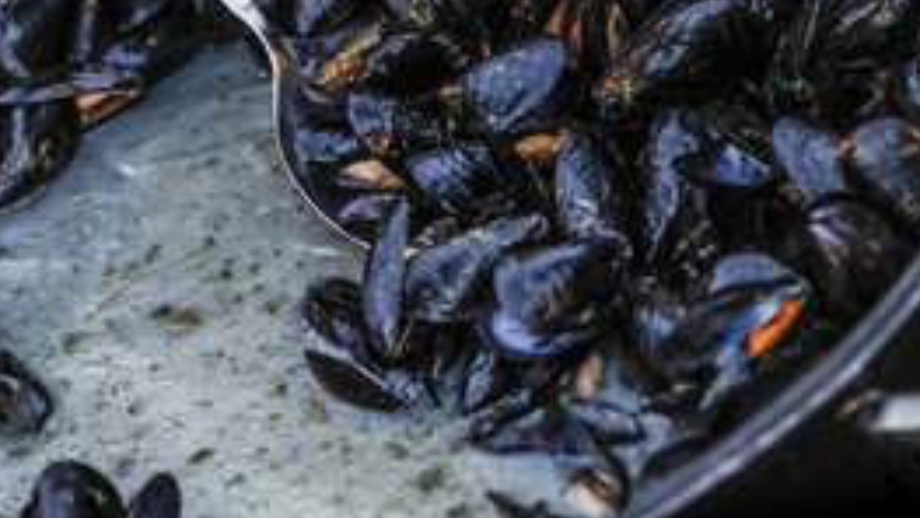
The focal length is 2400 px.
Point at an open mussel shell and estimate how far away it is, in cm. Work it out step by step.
Position in the image: (683, 50)
Endpoints: (599, 106), (746, 5)
Size in pixels = √((746 − 599)² + (106 − 5)²) = 178 px
Real size ≈ 6.5 cm
Distance = focal length × real size / size in pixels = 2400 × 6.5 / 178 = 87.6 cm
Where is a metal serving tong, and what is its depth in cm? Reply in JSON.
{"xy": [250, 12], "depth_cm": 96.3}
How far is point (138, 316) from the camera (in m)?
0.891
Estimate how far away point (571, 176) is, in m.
0.860
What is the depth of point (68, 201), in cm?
94.9
